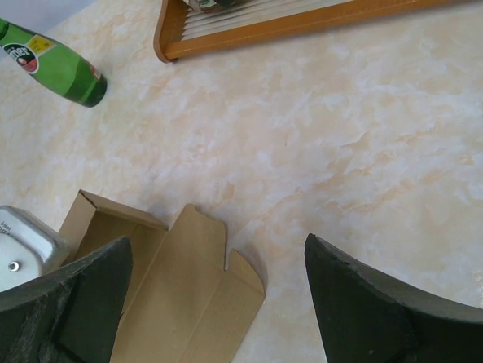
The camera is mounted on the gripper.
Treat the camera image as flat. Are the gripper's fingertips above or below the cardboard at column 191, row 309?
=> Above
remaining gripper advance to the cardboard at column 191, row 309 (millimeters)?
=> 47 mm
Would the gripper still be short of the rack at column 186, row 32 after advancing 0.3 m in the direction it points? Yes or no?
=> Yes
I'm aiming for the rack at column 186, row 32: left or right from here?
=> Left
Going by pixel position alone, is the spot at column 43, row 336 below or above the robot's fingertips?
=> Below
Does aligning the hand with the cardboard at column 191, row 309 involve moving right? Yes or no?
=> No
